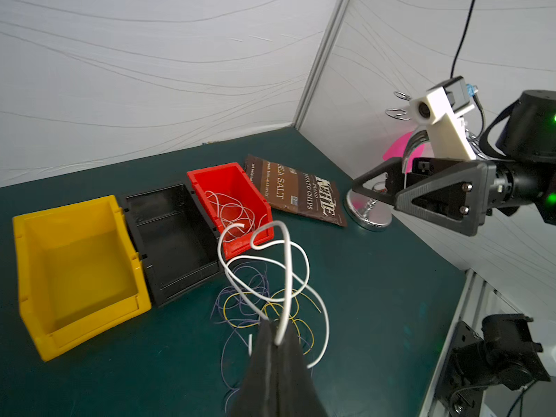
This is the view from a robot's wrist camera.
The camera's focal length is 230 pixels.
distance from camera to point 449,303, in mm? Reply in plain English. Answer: Seen from the camera, point 449,303 lies at a depth of 573 mm.
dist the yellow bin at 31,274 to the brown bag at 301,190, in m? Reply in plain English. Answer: Taking depth into account, the yellow bin at 31,274 and the brown bag at 301,190 are 0.511 m apart.
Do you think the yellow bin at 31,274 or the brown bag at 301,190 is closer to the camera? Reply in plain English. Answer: Checking the yellow bin at 31,274 against the brown bag at 301,190, the one with less depth is the yellow bin.
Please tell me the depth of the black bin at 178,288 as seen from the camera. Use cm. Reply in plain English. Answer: The black bin at 178,288 sits 36.6 cm from the camera.
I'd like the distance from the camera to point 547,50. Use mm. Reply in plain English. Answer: Point 547,50 appears at a camera distance of 457 mm.
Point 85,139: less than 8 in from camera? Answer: no
